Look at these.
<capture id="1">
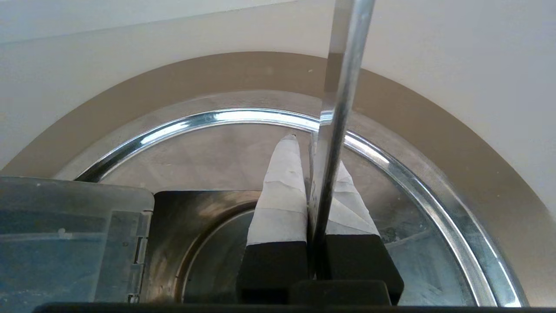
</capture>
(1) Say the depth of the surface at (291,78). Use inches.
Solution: approximately 6.5 inches
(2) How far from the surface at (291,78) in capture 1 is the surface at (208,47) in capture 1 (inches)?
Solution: approximately 2.4 inches
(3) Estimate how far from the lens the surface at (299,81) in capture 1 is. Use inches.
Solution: approximately 6.5 inches
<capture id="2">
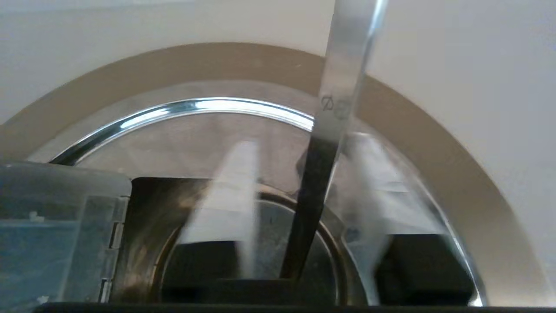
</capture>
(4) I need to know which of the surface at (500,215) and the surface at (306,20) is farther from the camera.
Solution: the surface at (306,20)
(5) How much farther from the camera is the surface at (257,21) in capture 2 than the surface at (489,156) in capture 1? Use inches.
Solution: 1.6 inches
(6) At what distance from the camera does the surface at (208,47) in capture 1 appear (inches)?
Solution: approximately 7.2 inches
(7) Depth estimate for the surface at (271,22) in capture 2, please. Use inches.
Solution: approximately 7.2 inches
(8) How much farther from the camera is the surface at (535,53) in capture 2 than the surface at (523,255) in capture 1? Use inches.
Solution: 1.8 inches
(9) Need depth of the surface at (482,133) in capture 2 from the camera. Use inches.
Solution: approximately 6.2 inches
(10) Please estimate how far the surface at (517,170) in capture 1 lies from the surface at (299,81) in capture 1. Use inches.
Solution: approximately 4.8 inches
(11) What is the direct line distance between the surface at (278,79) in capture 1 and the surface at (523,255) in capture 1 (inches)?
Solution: approximately 5.8 inches
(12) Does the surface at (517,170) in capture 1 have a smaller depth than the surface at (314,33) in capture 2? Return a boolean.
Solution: true
